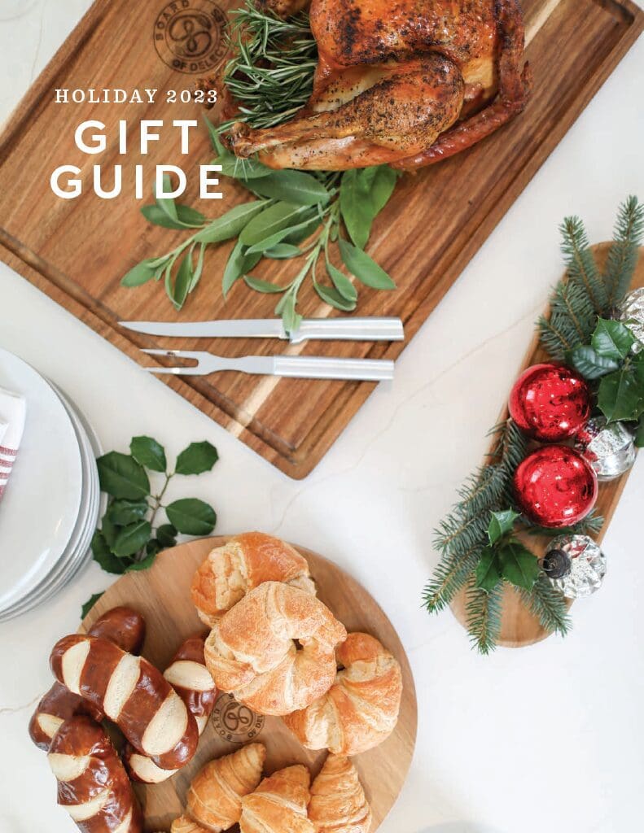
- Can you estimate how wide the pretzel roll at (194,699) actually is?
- 60 mm
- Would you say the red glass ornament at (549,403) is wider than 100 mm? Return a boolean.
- false
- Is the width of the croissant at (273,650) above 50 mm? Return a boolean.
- true
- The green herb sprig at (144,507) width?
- 129 mm
